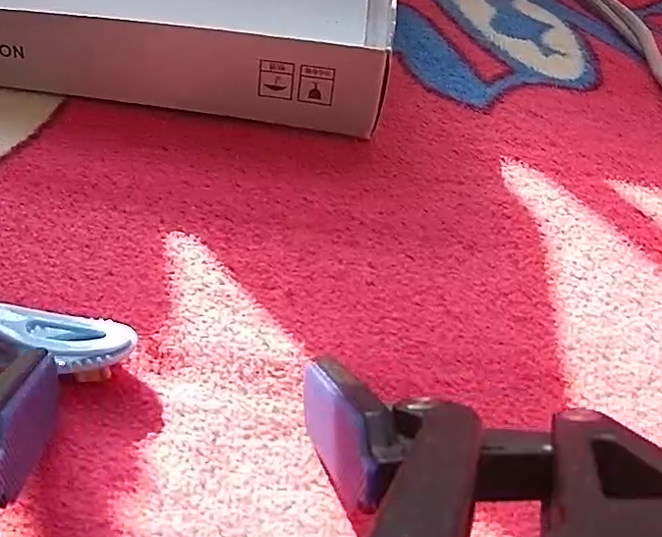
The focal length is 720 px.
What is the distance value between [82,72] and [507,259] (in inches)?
6.38

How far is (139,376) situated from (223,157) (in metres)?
0.095

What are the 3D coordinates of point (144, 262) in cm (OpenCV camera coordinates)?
(-5.2, -0.1, 20.3)

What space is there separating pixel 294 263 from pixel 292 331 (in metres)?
0.026

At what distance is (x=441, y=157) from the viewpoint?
259mm

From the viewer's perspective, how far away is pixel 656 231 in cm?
23.9

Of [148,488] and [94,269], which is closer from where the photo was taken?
[148,488]

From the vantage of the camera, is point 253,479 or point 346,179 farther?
point 346,179

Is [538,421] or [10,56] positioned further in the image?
[10,56]

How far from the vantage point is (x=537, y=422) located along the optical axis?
177mm

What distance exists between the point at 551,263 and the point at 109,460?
0.141 metres

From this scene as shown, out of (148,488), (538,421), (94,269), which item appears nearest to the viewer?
(148,488)

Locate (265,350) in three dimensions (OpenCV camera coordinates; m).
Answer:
(-0.016, 0.021, 0.185)

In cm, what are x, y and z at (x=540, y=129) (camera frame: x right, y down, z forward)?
(8.4, -5.3, 27.9)

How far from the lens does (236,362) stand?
0.595ft

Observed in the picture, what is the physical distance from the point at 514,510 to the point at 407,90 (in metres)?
0.193

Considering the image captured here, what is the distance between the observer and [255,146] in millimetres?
250

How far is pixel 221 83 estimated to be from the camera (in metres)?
0.248

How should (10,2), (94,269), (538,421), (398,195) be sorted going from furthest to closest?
1. (10,2)
2. (398,195)
3. (94,269)
4. (538,421)

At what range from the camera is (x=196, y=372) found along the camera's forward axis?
177 mm

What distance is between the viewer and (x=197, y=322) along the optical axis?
0.621ft

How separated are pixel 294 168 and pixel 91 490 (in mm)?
131

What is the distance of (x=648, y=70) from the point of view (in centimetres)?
33.7
